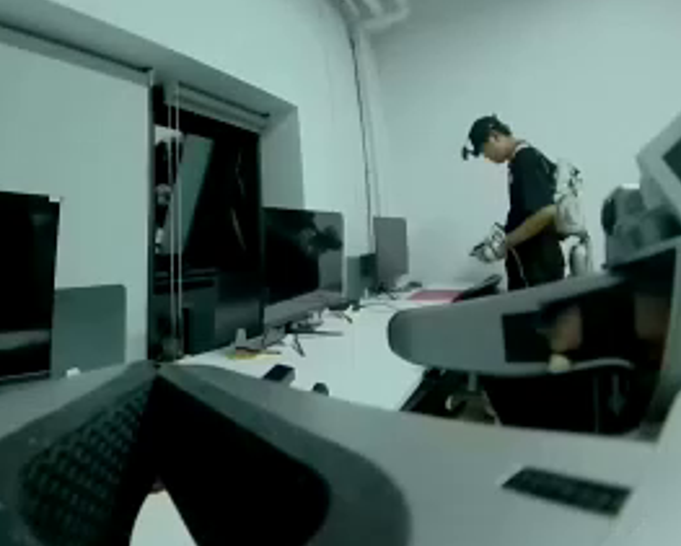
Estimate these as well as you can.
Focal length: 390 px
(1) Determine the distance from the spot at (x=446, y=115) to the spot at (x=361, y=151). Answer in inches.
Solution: 29 in.
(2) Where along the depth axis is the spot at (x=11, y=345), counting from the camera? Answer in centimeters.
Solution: 56 cm.
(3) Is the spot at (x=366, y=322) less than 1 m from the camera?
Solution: No.
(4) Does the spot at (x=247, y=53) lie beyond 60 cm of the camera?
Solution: Yes.
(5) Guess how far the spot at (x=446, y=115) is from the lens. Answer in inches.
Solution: 116 in.
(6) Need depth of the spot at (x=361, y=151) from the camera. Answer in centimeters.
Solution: 282 cm.
